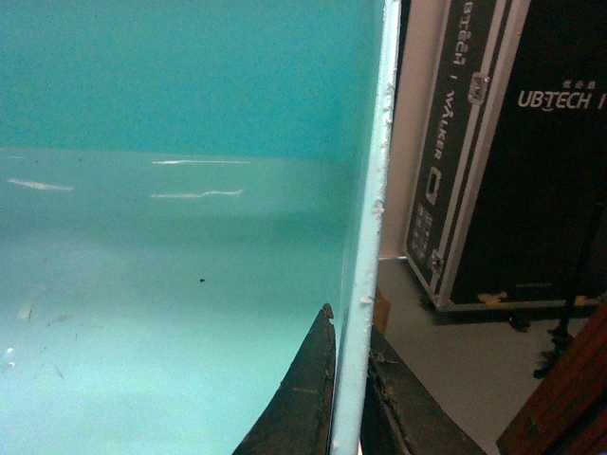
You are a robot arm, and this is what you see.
**Between point column 99, row 362 and point column 108, row 427, how far is it (cm)? Answer in JSON.**
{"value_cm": 2.7}

**From this vantage point, how far off is point column 108, row 427 (cm)? Answer in JSON.**
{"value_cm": 15.1}

**Which is more close to camera, point column 220, row 322 or point column 467, row 25? Answer in JSON.**
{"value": "point column 220, row 322"}

**is the camera less than 30 cm away from point column 99, row 362
Answer in JSON.**
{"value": true}

**Give an estimate of the distance between point column 59, row 219 and point column 216, row 307. Report lengths in cm. Answer in JSON.**
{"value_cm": 9.3}

**What's the z-distance of point column 216, row 307 from the camera (cm)? Answer in JSON.**
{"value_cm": 16.9}

**In this picture, how far from the camera is point column 83, row 259 (cm)? Answer in JSON.**
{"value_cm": 18.0}

**Could you estimate how far point column 59, row 219 is from the camera (cm)? Answer in JSON.**
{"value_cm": 18.6}

